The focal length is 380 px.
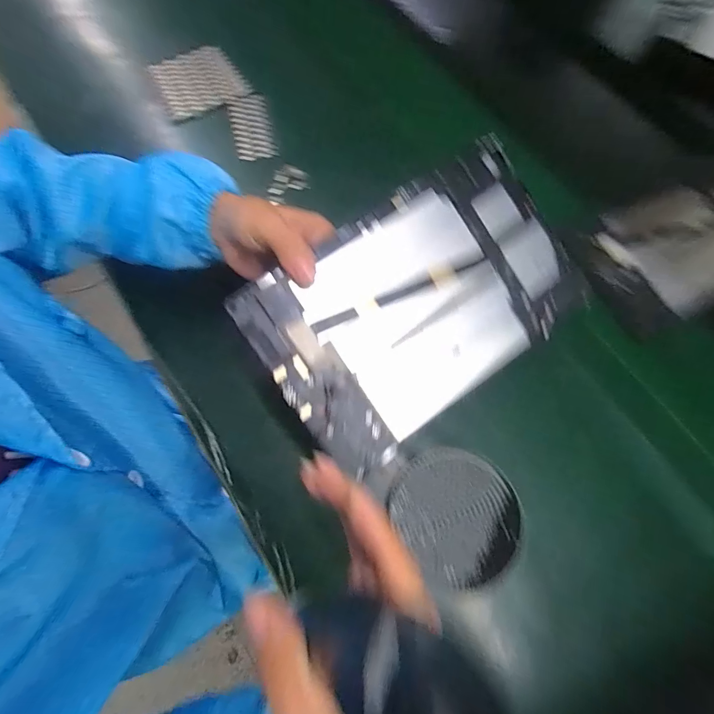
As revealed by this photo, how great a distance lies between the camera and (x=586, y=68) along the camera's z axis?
0.549 m

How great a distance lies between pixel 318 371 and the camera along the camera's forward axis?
0.262m

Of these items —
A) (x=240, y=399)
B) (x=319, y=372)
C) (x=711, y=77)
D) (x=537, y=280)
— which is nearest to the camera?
(x=319, y=372)

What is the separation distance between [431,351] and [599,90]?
0.539 meters

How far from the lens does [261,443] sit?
36.5 cm

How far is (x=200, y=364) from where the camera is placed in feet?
1.234

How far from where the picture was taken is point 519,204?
11.58 inches

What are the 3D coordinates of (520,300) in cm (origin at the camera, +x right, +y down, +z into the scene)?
(12.5, -4.3, 29.1)

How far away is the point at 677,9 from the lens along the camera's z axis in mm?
547

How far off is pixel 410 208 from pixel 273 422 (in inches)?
9.02

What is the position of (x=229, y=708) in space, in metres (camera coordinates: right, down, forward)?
(-0.081, 0.224, 0.243)

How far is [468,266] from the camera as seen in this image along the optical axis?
0.934 feet

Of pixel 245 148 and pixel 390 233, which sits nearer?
pixel 390 233

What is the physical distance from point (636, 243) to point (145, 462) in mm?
554

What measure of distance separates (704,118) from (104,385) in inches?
30.96

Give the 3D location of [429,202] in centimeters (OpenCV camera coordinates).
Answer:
(5.3, -11.4, 28.2)

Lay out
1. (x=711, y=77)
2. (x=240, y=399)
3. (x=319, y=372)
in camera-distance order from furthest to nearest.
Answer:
(x=711, y=77)
(x=240, y=399)
(x=319, y=372)

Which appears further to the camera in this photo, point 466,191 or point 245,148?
point 245,148

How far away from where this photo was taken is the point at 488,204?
0.948ft

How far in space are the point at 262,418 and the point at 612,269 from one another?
39.9 centimetres

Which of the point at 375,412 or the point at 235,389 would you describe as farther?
the point at 235,389

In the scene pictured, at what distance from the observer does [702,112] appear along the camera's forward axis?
1.706ft

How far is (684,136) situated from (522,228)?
0.457 metres
